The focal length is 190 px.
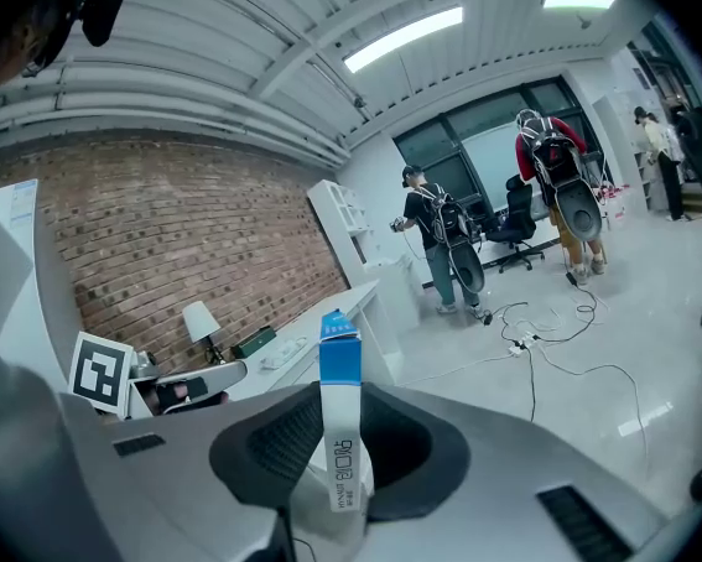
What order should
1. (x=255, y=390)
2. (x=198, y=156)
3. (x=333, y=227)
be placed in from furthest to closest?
(x=333, y=227)
(x=198, y=156)
(x=255, y=390)

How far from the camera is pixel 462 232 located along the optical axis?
5.325 feet

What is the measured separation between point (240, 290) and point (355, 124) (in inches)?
135.49

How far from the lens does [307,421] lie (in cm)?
8.2

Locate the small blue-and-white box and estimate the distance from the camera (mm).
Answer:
(339, 431), 93 mm

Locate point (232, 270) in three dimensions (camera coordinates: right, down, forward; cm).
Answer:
(-84.0, -8.3, 118.3)

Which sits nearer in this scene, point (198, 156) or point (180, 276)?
point (180, 276)

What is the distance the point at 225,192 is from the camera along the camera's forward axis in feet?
4.29

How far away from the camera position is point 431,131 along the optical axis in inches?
111.73

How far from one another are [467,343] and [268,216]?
6.969ft

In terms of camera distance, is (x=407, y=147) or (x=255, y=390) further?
(x=407, y=147)

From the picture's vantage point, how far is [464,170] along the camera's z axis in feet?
9.41

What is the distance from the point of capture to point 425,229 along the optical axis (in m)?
1.80

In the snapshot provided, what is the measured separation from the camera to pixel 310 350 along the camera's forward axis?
707 mm

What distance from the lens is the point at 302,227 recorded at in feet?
6.73

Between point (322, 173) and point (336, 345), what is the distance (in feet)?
11.48

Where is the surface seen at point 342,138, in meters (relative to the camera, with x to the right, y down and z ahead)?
(-0.127, -2.645, 3.015)

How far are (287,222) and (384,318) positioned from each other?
1.37m
